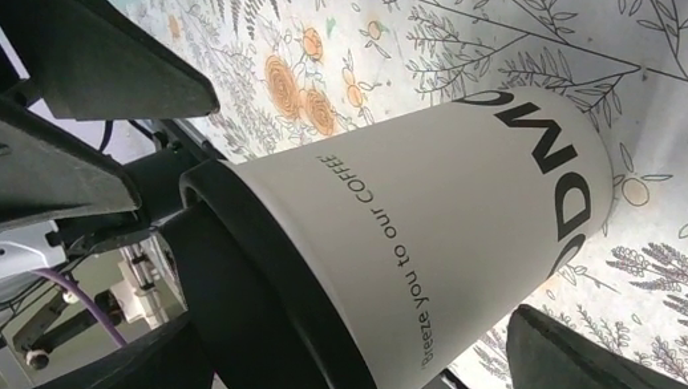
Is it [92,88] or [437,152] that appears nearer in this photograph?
[437,152]

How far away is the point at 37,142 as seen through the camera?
0.519 ft

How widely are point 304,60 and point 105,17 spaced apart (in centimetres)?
13.9

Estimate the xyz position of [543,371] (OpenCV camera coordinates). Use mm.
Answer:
(41, 36, 113)

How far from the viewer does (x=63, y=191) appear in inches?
6.61

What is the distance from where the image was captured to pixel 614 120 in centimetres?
17.3

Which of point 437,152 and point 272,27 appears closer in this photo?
point 437,152

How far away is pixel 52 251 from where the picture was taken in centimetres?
48.9

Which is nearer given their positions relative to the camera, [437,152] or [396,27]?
[437,152]

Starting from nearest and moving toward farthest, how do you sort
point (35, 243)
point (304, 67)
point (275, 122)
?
point (304, 67) → point (275, 122) → point (35, 243)

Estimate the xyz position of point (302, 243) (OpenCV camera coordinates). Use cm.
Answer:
(-0.9, 1.0, 12.0)

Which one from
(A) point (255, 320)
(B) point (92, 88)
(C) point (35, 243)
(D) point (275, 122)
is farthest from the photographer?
(C) point (35, 243)

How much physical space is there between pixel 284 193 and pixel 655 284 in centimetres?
13.1

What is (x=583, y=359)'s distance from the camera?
0.098 m

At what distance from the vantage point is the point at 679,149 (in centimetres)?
15.9

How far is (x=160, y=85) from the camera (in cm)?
20.2

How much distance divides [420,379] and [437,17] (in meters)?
0.142

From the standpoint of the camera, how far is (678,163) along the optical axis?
160 millimetres

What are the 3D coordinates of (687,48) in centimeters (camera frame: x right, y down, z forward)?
(8.8, -3.8, 14.7)

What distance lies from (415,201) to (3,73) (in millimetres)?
179

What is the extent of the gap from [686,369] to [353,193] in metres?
0.137

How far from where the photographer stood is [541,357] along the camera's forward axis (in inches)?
4.50

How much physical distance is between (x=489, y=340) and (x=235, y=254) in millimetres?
192
